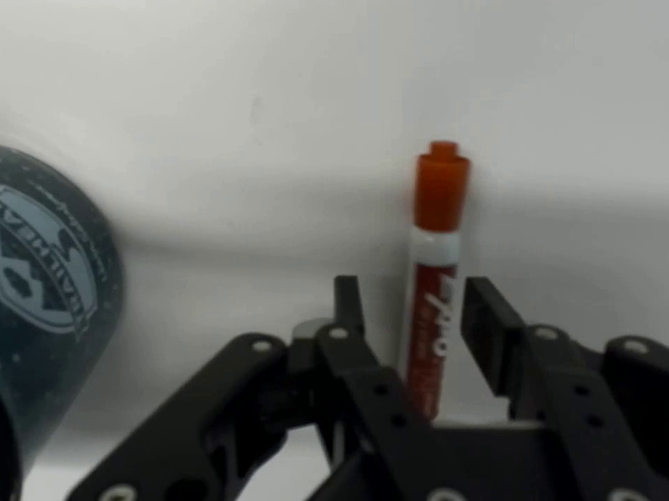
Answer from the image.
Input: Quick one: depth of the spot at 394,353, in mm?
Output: Roughly 209 millimeters.
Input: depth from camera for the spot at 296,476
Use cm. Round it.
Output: 23 centimeters or so.
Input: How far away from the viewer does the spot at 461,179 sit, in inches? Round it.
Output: The camera is 7 inches from the spot at 461,179.
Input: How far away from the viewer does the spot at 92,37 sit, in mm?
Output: Depth: 158 millimeters.
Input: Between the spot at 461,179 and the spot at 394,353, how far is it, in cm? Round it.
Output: About 8 centimeters.
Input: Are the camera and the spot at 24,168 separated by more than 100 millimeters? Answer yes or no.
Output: Yes
